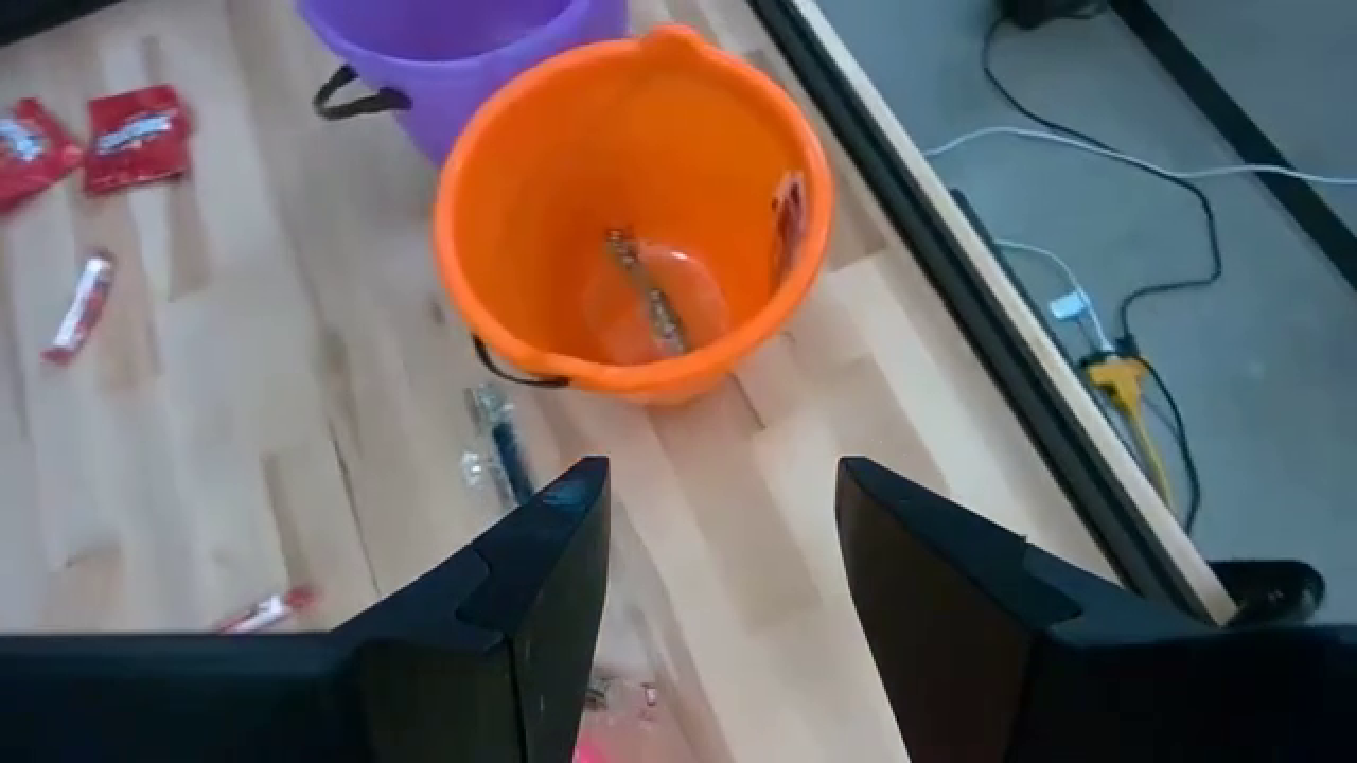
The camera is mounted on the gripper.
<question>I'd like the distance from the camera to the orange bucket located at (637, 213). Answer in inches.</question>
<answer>approx. 15.4 in</answer>
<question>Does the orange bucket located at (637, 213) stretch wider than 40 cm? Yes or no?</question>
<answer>no</answer>
